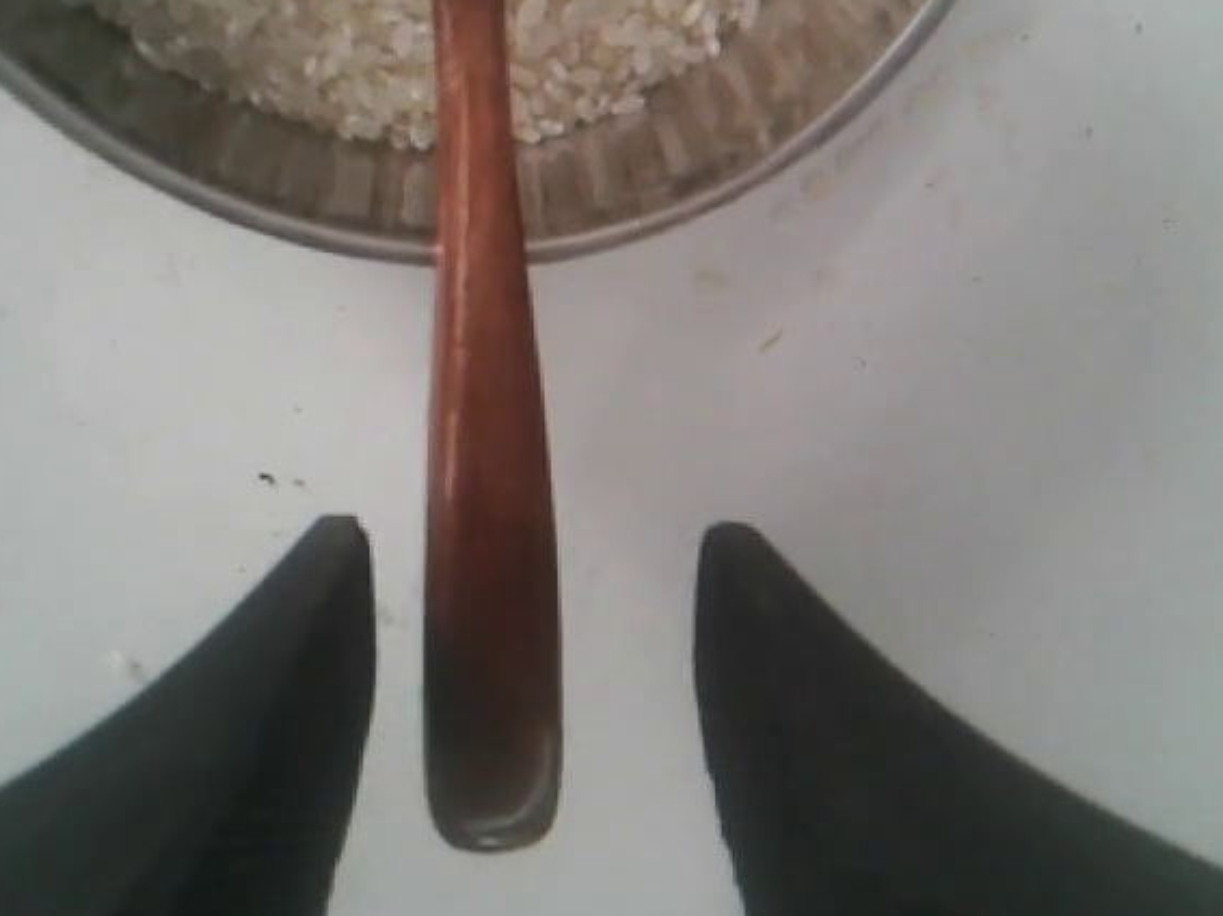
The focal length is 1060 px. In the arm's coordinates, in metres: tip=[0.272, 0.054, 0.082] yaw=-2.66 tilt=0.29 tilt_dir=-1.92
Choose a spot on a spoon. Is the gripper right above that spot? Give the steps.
Spoon: pixel (489, 515)
Where the gripper would land: (533, 645)
Error right in the image ≈ -0.007 m
Error up in the image ≈ 0.017 m
Image right, in the arm's axes = (cos(yaw), sin(yaw)) = (cos(-2.66), sin(-2.66)) = (-0.886, -0.463)
Image up, in the arm's axes = (-sin(yaw), cos(yaw)) = (0.463, -0.886)
Move = error right × image right + error up × image up = -0.007 × (-0.886, -0.463) + 0.017 × (0.463, -0.886) = (0.014, -0.012) m
Target = tip + move = (0.272, 0.054) + (0.014, -0.012) = (0.286, 0.042) m
Distance to move = √(0.014² + (-0.012)²) = 0.018 m
Lined up (within 0.02 m)? 0.018 < 0.02, so yes
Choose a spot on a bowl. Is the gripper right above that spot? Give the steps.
Bowl: pixel (854, 3)
Where the gripper would land: (533, 645)
Error right in the image ≈ 0.045 m
Error up in the image ≈ 0.075 m
Image right, in the arm's axes = (cos(yaw), sin(yaw)) = (cos(-2.66), sin(-2.66)) = (-0.886, -0.463)
Image up, in the arm's axes = (-sin(yaw), cos(yaw)) = (0.463, -0.886)
Move = error right × image right + error up × image up = 0.045 × (-0.886, -0.463) + 0.075 × (0.463, -0.886) = (-0.005, -0.087) m
Target = tip + move = (0.272, 0.054) + (-0.005, -0.087) = (0.267, -0.033) m
Distance to move = √((-0.005)² + (-0.087)²) = 0.087 m
Lined up (within 0.02 m)? 0.087 ≥ 0.02, so no
